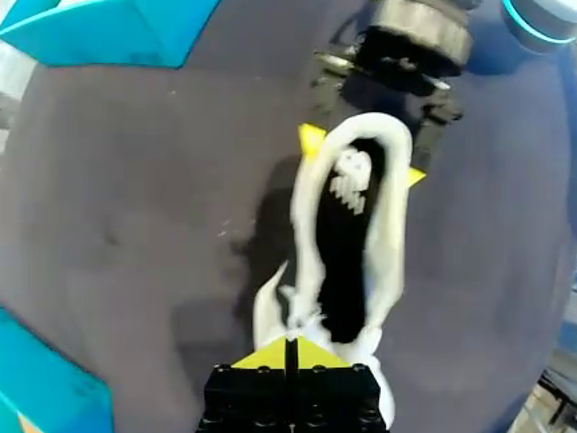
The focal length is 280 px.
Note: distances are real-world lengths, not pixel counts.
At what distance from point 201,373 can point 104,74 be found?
1.316 ft

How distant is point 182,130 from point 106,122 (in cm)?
11.4

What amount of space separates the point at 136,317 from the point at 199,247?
11.8cm

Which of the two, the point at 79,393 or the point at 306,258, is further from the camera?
the point at 79,393

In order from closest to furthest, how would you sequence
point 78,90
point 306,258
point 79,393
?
point 306,258 < point 79,393 < point 78,90

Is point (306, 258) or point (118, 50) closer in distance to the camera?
point (306, 258)

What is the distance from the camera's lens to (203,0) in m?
0.253

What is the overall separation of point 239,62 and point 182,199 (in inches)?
6.57

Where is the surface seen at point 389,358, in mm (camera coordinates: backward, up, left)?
(-274, -159, -113)

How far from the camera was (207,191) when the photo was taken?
281 millimetres

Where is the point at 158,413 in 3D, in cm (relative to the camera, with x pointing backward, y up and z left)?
(-27.3, -25.4, 17.2)

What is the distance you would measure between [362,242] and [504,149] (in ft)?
0.795

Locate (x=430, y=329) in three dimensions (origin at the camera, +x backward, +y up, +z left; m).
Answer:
(-0.275, -0.127, -0.162)

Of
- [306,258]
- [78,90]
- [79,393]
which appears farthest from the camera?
[78,90]

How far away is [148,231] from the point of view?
0.281 metres

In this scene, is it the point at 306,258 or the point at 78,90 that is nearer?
the point at 306,258

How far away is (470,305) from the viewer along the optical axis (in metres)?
0.275

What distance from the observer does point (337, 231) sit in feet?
0.801

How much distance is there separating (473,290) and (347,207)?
194 mm

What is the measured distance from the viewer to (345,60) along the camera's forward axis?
20.1cm

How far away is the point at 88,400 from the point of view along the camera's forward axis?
22.8cm

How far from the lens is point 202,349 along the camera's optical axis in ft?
0.907

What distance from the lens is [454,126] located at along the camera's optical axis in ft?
0.918
